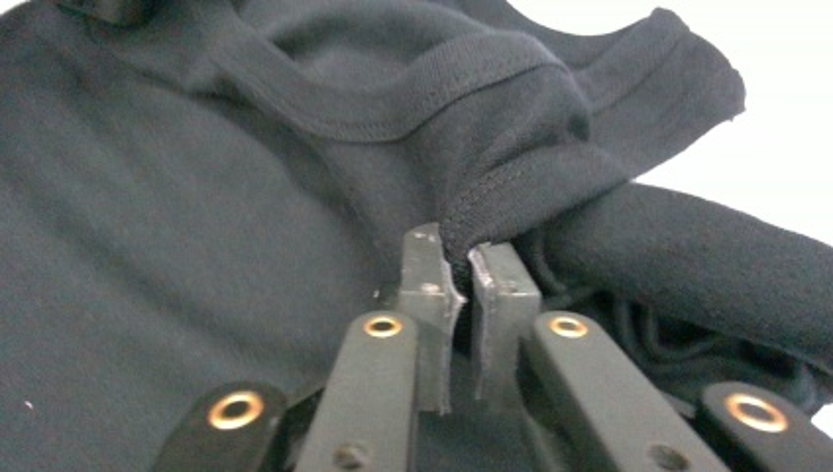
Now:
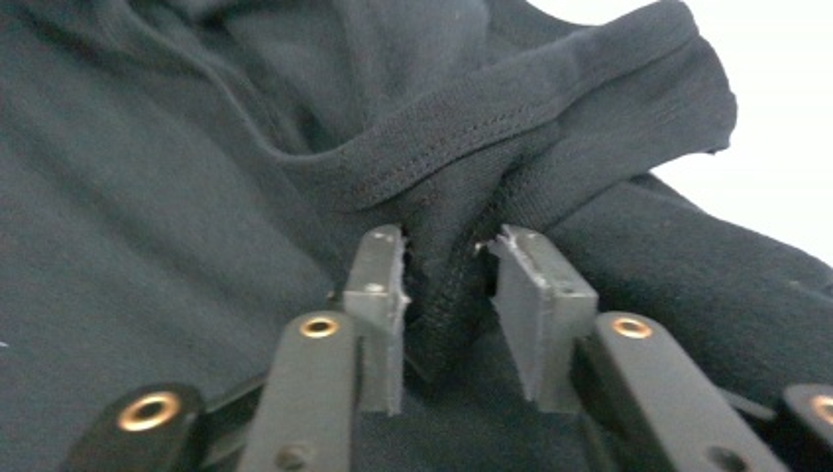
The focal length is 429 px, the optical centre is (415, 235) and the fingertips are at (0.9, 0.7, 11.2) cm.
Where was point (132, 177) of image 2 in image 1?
[149, 238]
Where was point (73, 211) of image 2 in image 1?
[96, 274]
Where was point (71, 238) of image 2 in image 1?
[95, 300]
